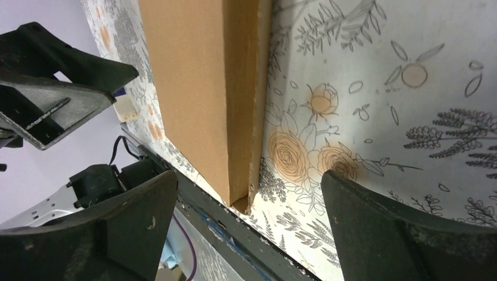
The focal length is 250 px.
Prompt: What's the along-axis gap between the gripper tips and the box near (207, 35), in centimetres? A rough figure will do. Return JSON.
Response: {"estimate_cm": 6}

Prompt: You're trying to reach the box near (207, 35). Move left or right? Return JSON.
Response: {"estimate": "left"}

